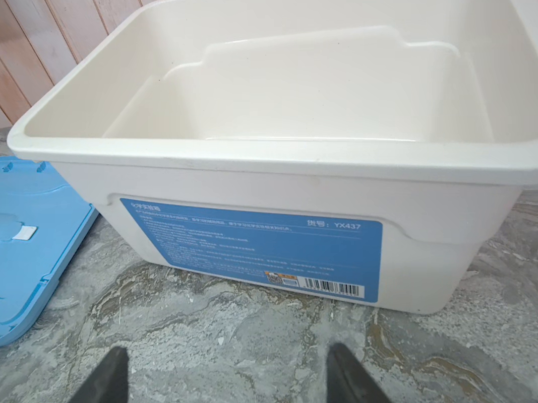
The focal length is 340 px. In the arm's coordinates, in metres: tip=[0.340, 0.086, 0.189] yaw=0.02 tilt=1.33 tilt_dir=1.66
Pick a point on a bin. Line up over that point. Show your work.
Bin: pixel (288, 164)
Where the gripper would land: below the picture
Offset right in the picture ~ 0.030 m
Offset up in the picture ~ 0.078 m
Picture right, in the arm's axes = (cos(yaw), sin(yaw)) = (cos(0.02), sin(0.02)) = (1.000, 0.020)
Picture up, in the arm's axes = (-sin(yaw), cos(yaw)) = (-0.020, 1.000)
Move = offset right * picture right + offset up * picture up = 0.030 * (1.000, 0.020) + 0.078 * (-0.020, 1.000) = (0.028, 0.079) m
Goal = tip + move = (0.340, 0.086) + (0.028, 0.079) = (0.368, 0.165) m
Distance to move = sqrt(0.028**2 + 0.079**2) = 0.084 m
Lined up before the move (within 0.02 m)? 0.084 >= 0.02, so no
